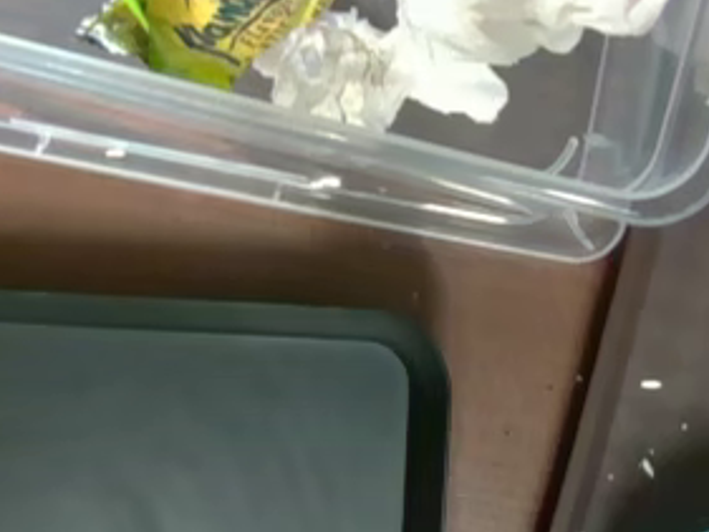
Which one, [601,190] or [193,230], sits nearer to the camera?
[601,190]

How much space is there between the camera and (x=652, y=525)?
27.9 centimetres

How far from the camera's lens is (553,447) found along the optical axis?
284mm

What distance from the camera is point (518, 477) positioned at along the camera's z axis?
284 mm

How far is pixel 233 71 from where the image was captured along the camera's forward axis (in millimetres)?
229

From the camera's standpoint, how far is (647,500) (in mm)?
280

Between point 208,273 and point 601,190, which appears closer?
point 601,190

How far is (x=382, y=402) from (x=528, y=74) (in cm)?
12.7

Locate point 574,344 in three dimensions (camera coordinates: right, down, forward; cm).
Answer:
(7.8, 2.8, 28.8)

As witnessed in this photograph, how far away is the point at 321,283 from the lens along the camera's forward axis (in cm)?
29.1

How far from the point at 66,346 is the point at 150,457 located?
0.048 metres

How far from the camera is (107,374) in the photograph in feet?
0.937

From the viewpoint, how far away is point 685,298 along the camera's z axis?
0.941 feet

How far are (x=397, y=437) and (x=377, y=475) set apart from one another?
15 mm

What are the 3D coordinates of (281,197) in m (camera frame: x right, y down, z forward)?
(-0.026, -0.024, 0.293)

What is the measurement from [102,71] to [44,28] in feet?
0.398

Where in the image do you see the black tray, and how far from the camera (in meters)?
[44, 447], 0.283 meters
